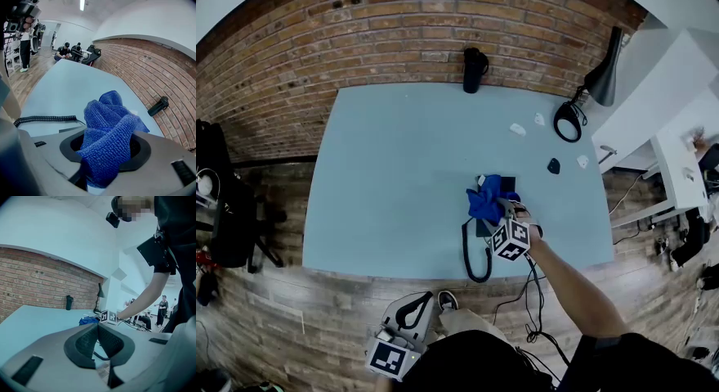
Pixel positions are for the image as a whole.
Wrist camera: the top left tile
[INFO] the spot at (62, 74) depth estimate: 29.0 cm
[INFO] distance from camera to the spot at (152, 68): 40.9 cm
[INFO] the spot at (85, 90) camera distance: 27.7 cm
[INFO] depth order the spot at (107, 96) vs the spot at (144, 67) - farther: the spot at (144, 67)
